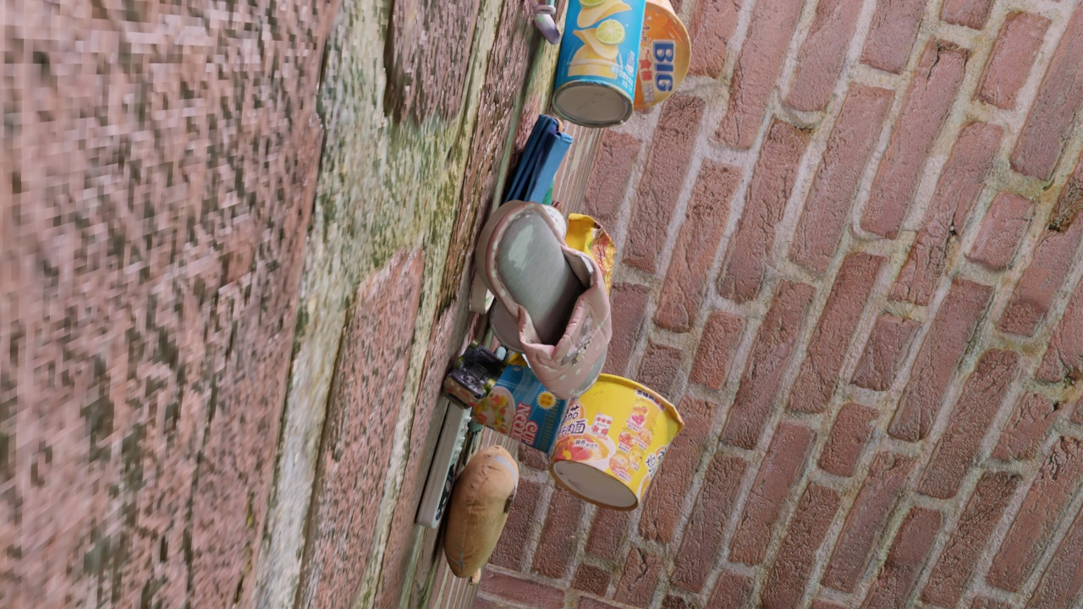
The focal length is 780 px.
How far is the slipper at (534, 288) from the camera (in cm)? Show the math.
Edge pixels: (488, 220), (600, 372)
True size across the view ≈ 17.8 cm
Size in pixels = √((600 − 488)² + (372 − 220)²) = 189 px
Depth = focal length × true size ÷ size in pixels = 780 × 17.8 ÷ 189 = 73.5 cm
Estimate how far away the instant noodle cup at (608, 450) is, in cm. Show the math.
Edge pixels: (644, 385), (581, 498)
True size across the view ≈ 14.8 cm
Size in pixels = √((644 − 581)² + (498 − 385)²) = 129 px
Depth = focal length × true size ÷ size in pixels = 780 × 14.8 ÷ 129 = 89.5 cm
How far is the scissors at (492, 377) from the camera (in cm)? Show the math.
Edge pixels: (505, 354), (469, 450)
True size across the view ≈ 13.1 cm
Size in pixels = √((505 − 469)² + (450 − 354)²) = 103 px
Depth = focal length × true size ÷ size in pixels = 780 × 13.1 ÷ 103 = 99.2 cm
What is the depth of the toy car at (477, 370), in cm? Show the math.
Edge pixels: (489, 349), (455, 400)
True size across the view ≈ 5.6 cm
Size in pixels = √((489 − 455)² + (400 − 349)²) = 61 px
Depth = focal length × true size ÷ size in pixels = 780 × 5.6 ÷ 61 = 71.6 cm
